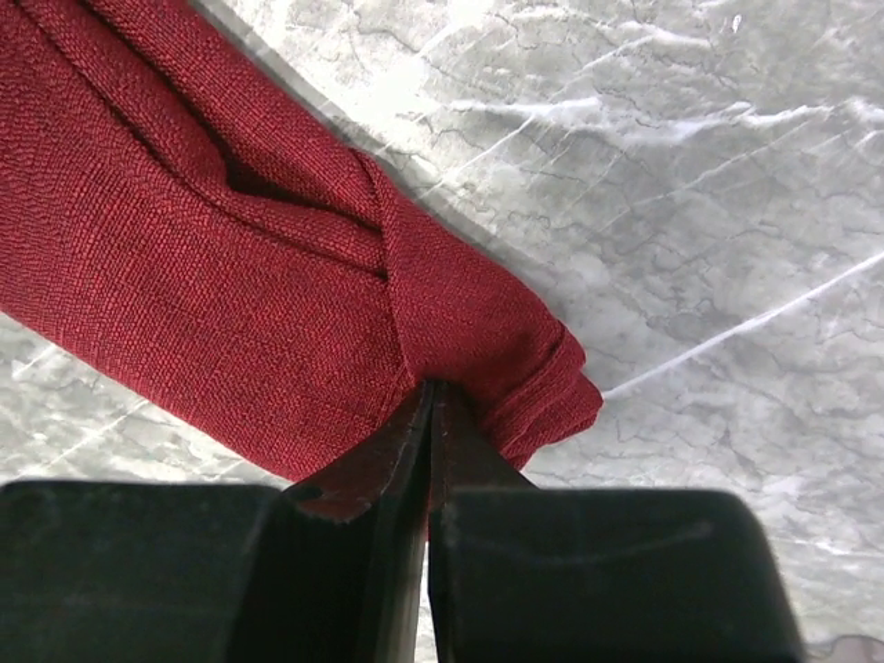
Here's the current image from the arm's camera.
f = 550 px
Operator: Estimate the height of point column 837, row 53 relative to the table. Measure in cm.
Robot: 0.0 cm
